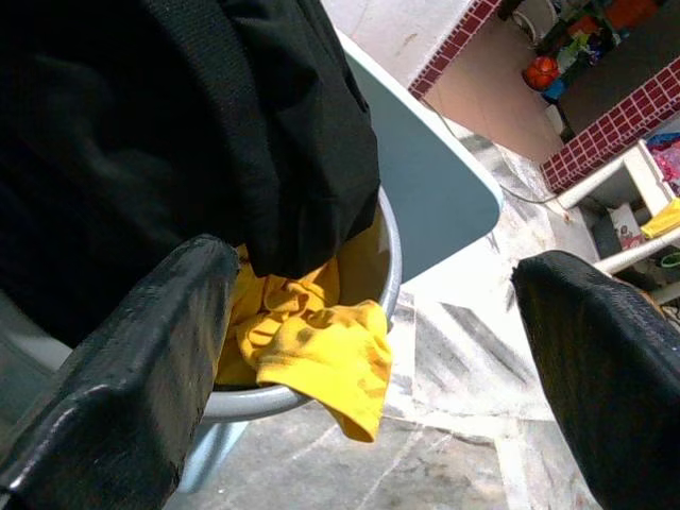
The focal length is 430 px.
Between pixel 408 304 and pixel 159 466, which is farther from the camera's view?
pixel 408 304

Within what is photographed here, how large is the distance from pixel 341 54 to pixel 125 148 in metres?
0.187

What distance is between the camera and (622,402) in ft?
0.217

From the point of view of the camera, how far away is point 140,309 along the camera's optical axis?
2.64 inches

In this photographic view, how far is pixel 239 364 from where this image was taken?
353 mm

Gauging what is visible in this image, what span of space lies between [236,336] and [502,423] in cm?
102.8

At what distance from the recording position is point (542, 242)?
1.741 meters

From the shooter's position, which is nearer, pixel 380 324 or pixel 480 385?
pixel 380 324

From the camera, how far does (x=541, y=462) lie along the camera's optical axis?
1.145m

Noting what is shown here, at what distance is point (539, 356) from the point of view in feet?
0.304

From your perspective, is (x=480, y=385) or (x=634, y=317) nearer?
(x=634, y=317)

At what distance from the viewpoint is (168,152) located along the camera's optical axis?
201mm

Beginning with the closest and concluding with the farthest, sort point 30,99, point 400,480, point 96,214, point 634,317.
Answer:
1. point 634,317
2. point 30,99
3. point 96,214
4. point 400,480

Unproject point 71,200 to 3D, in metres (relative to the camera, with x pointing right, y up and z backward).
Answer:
(-0.129, 0.025, -0.207)

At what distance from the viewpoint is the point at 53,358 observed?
23.4cm

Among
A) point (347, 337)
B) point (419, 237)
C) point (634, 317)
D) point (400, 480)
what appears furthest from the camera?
point (400, 480)

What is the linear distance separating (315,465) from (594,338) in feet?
2.970

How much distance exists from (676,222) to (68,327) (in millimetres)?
1874

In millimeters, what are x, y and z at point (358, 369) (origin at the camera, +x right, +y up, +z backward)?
(13, -81, -297)

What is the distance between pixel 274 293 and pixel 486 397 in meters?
0.969

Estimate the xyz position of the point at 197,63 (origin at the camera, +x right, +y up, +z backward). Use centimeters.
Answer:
(-6.2, 8.2, -18.5)

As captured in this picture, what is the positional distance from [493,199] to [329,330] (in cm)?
24.0

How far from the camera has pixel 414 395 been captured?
1.067 meters
